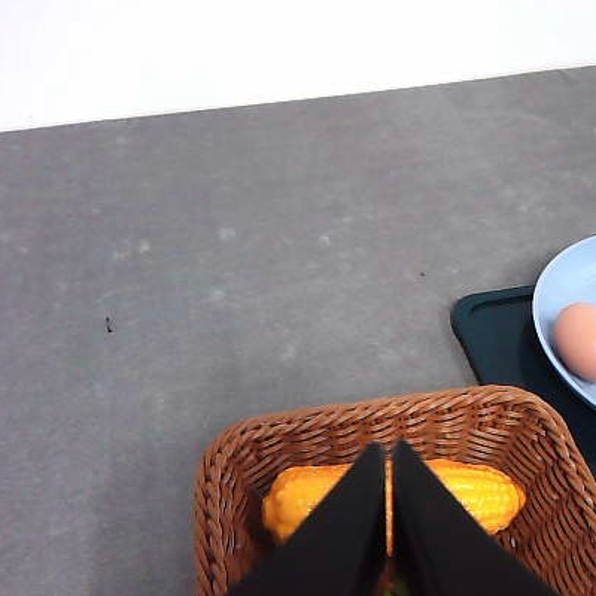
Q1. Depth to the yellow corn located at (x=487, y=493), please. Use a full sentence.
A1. In camera coordinates, the yellow corn located at (x=487, y=493) has a depth of 14.3 inches.

